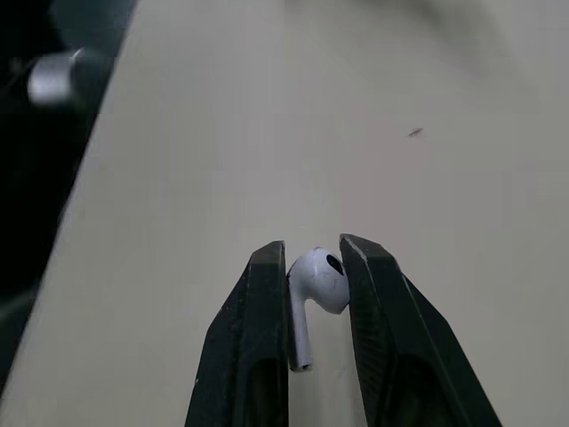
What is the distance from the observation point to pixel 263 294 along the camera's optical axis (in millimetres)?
70

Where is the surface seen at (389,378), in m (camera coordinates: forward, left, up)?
(0.062, -0.019, -0.030)

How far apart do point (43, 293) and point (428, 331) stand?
16.0cm

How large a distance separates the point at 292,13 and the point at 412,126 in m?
0.113

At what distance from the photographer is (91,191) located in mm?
170

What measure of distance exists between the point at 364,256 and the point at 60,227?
15.2cm

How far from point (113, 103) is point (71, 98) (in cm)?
17.8

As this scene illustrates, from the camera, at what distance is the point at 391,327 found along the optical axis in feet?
0.207

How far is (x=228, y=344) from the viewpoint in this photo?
0.209 feet

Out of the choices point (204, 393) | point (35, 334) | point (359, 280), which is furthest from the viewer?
point (35, 334)

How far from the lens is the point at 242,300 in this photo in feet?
0.236

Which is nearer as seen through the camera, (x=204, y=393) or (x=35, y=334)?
(x=204, y=393)

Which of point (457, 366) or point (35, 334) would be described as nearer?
point (457, 366)

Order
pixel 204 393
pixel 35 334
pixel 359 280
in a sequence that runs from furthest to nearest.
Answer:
1. pixel 35 334
2. pixel 359 280
3. pixel 204 393

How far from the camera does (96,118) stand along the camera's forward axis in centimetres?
19.0

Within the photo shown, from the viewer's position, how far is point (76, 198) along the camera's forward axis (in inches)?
6.63

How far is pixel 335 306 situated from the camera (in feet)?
0.276

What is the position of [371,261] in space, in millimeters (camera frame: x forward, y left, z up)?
(77, -19, -10)

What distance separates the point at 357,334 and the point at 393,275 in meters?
0.017

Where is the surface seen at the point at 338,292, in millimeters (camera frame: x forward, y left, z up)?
(84, -13, -19)

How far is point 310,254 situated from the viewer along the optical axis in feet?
0.291

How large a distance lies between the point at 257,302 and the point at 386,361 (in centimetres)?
2.6

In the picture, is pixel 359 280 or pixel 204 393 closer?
pixel 204 393
